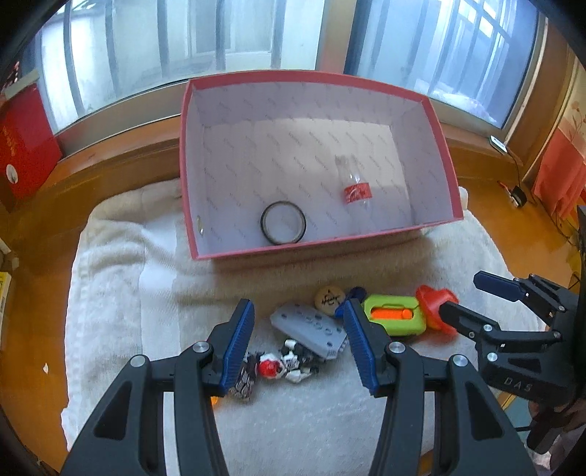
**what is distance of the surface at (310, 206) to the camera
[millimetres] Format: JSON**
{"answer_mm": 255}

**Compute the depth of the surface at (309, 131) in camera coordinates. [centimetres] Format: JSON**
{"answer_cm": 25.9}

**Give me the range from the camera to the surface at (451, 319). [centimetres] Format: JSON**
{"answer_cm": 13.4}

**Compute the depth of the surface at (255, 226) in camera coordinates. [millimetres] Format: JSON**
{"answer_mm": 241}

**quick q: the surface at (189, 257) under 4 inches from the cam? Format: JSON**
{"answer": false}

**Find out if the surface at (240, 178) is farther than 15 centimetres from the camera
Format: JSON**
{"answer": true}

